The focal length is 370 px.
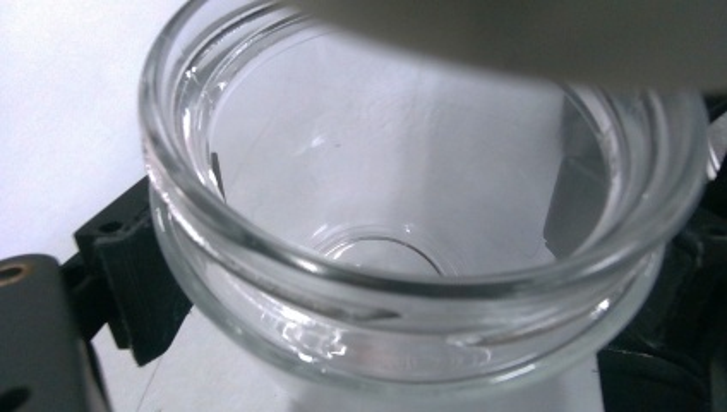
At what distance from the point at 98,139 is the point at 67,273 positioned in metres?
0.188

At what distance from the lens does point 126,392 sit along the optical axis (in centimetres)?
15.4

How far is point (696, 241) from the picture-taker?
0.067 metres

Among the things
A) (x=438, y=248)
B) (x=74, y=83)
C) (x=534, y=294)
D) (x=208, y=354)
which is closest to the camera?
(x=534, y=294)

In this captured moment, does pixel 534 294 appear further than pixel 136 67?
No

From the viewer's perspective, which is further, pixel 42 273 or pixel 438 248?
pixel 438 248

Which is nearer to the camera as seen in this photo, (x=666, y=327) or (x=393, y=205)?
(x=666, y=327)

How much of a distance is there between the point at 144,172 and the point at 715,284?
0.239 meters

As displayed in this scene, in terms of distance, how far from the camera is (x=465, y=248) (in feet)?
0.631

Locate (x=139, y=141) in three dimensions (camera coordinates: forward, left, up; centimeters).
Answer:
(22.2, 13.4, 3.8)

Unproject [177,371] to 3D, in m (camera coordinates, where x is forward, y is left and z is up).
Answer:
(0.160, 0.080, -0.072)

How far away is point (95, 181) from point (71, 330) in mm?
184

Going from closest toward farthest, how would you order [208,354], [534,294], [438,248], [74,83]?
[534,294]
[208,354]
[438,248]
[74,83]

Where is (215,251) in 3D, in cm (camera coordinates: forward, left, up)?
(7.1, 2.8, -0.9)

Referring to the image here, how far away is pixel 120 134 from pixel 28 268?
7.32 inches

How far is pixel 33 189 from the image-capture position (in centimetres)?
19.9

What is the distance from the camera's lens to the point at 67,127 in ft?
0.731

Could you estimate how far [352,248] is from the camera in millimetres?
195

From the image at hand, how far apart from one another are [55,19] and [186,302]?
313 millimetres

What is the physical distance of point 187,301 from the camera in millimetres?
84

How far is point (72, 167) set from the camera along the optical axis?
0.209m

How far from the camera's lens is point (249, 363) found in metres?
0.164

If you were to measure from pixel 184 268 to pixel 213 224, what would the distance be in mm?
12
